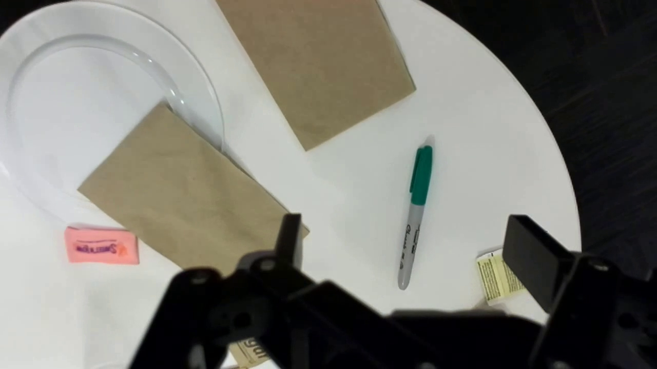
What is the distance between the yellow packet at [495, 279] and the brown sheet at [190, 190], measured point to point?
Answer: Approximately 29 centimeters
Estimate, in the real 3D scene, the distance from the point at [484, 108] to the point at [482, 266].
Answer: Approximately 15 centimeters
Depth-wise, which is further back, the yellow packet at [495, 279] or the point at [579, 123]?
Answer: The point at [579, 123]
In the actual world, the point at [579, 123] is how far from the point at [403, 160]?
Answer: Approximately 99 centimeters
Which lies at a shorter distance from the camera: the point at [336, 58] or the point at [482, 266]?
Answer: The point at [336, 58]
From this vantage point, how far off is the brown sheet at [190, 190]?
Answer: Approximately 31 centimeters
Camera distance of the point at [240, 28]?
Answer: Approximately 28 centimeters
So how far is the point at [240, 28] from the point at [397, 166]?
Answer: Approximately 16 centimeters
